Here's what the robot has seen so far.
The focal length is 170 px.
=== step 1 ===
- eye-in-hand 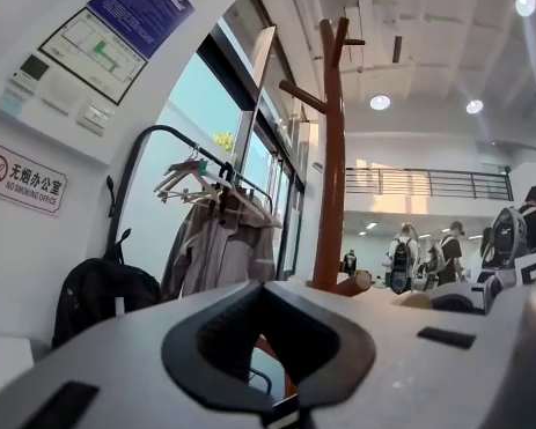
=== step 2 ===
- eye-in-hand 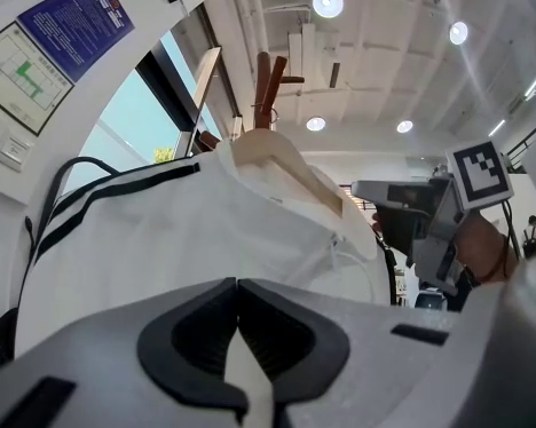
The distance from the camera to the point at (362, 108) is 15.5 feet.
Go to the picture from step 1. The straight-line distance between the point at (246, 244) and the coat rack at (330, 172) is 2.3 feet.
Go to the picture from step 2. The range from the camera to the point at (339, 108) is 15.7 feet.
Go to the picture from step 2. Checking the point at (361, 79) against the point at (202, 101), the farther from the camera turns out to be the point at (361, 79).
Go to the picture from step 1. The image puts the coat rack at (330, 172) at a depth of 0.8 feet.
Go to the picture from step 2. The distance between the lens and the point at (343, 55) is 10.0 feet.
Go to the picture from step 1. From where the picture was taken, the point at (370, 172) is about 14.9 feet away.
